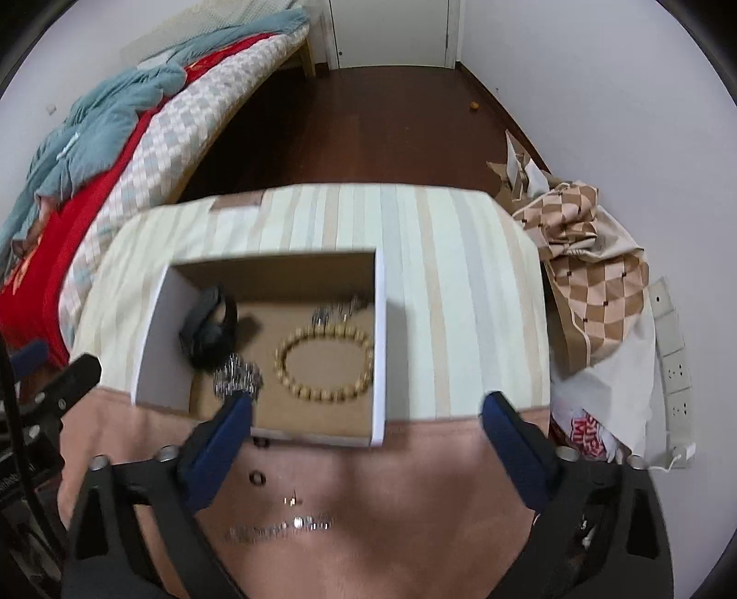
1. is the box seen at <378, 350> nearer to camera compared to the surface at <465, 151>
Yes.
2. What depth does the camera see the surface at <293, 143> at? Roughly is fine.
42 inches.
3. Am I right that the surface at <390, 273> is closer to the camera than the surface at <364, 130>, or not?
Yes.
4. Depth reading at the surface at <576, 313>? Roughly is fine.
18 inches.
